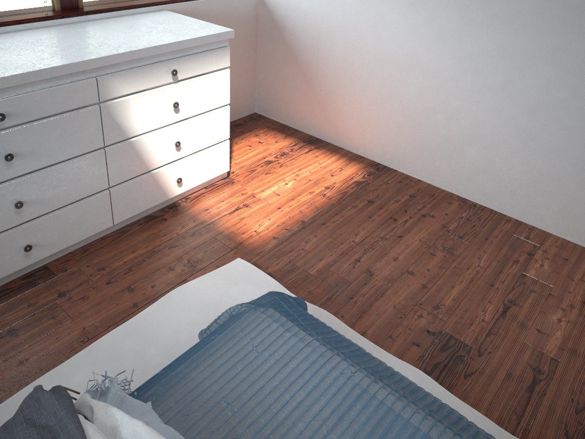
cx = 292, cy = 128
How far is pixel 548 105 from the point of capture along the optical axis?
2.43 m

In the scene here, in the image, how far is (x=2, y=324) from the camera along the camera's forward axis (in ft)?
6.15

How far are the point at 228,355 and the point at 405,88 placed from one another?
75.7 inches

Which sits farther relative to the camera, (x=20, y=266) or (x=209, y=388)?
(x=20, y=266)

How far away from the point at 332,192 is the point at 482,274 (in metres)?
0.91

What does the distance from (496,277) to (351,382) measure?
1.17 meters

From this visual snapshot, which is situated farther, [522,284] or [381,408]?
[522,284]

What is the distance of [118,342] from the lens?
1.81 metres

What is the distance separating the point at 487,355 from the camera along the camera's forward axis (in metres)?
1.87

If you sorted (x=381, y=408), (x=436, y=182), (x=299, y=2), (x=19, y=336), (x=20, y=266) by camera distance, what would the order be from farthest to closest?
(x=299, y=2), (x=436, y=182), (x=20, y=266), (x=19, y=336), (x=381, y=408)

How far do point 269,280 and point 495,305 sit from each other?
963mm

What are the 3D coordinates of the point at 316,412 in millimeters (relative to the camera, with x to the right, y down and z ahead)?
(63, 742, 1303)

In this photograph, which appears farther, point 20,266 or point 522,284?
point 522,284

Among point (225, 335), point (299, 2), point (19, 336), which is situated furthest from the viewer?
point (299, 2)

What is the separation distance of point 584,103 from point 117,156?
2.17 m

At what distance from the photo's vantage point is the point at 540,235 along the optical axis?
259cm

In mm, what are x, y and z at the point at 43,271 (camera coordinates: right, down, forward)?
(-1072, 613, 2143)

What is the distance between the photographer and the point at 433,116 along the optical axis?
2857mm

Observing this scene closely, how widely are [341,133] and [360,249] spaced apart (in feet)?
3.56

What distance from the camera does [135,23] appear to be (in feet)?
8.46

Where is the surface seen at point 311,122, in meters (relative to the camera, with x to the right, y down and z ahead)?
(0.13, -0.04, 3.49)

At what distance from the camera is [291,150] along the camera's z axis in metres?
3.29

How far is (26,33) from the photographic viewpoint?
229 centimetres
